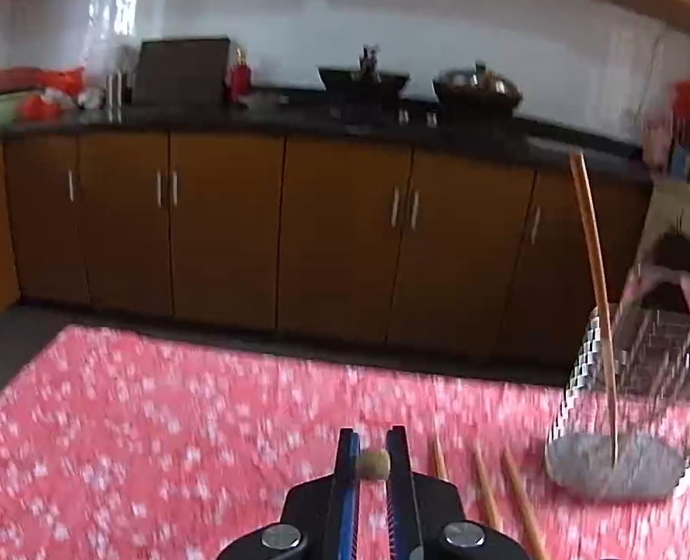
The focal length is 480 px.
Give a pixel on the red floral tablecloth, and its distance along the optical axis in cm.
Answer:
(105, 478), 28.6 cm

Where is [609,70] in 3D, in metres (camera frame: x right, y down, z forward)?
(1.079, -0.907, 1.645)

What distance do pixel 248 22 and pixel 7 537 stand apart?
6.421ft

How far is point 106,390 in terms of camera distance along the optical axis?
373mm

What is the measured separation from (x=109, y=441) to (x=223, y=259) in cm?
123.9

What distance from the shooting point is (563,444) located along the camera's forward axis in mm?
346

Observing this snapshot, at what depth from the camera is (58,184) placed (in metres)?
1.472

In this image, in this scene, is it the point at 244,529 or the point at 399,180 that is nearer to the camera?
the point at 244,529

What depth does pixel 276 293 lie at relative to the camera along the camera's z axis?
1.559 metres

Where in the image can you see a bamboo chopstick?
(374, 464)

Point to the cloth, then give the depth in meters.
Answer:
[676,544], 0.254 meters

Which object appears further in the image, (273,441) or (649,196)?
(649,196)

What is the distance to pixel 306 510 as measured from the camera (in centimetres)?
8.1

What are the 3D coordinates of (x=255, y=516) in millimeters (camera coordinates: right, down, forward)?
(-60, 151, 279)

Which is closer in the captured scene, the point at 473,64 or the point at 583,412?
the point at 583,412

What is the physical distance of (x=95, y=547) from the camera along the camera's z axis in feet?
0.762

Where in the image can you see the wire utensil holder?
(648, 416)

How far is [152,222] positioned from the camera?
1.493 metres

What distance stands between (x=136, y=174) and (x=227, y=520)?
140.0 cm

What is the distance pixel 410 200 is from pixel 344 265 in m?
0.290

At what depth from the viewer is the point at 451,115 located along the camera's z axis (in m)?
1.538
